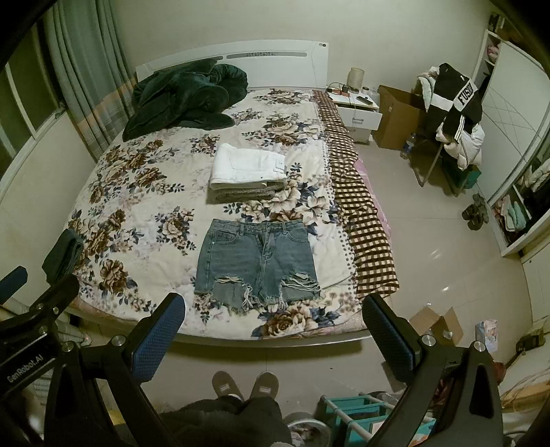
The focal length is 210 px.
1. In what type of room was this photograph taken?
A bedroom
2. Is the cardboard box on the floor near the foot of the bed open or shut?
Open
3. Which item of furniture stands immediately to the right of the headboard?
A small white nightstand stands immediately to the right of the headboard.
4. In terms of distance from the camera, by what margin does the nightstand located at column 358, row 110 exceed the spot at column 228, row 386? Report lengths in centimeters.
67
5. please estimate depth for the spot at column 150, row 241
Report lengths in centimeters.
82
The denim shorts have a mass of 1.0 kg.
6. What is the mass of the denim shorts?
1.0 kg
